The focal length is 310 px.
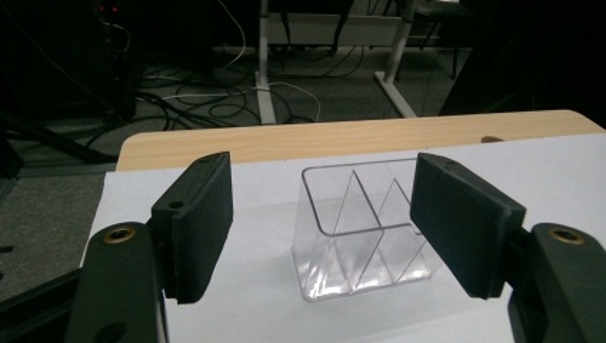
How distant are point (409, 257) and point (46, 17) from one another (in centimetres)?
132.4

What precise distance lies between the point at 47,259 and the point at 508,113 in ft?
3.954

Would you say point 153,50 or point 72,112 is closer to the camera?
point 72,112

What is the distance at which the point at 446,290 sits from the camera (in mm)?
282

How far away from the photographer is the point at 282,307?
255 mm

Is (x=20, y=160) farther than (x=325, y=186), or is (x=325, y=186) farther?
(x=20, y=160)

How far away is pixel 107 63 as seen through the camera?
1130mm

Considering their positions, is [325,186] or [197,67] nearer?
[325,186]

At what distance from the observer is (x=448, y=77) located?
195.4cm

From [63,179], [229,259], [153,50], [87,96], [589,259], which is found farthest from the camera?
[153,50]

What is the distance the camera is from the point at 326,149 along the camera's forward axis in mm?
435

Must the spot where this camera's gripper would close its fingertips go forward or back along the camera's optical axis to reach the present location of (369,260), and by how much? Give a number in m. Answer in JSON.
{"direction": "forward", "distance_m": 0.119}

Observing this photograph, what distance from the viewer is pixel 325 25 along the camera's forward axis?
4.874 ft

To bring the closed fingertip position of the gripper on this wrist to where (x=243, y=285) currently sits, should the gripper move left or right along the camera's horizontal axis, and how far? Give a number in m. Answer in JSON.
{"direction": "left", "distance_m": 0.060}

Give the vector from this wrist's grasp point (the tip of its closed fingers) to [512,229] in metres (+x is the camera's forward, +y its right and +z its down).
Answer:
(-0.039, 0.040, 0.007)

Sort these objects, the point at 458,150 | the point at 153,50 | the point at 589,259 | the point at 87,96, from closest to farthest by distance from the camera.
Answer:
1. the point at 589,259
2. the point at 458,150
3. the point at 87,96
4. the point at 153,50

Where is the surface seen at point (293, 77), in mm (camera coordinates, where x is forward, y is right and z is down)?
(1744, -44, -524)

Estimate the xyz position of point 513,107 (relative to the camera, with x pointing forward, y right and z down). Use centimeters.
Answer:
(126.4, 87.5, -26.0)

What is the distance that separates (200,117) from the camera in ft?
4.685

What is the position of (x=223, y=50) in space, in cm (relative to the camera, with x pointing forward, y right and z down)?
(182.2, -45.9, -71.0)

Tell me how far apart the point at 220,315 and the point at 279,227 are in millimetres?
97

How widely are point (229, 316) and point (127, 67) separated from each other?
4.779ft

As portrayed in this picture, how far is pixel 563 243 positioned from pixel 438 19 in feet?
6.227

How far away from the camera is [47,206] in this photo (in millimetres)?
1001

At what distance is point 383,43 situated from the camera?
1.589m

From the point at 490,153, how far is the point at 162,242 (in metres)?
0.478

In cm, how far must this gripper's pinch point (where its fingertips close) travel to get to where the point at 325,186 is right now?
13.6
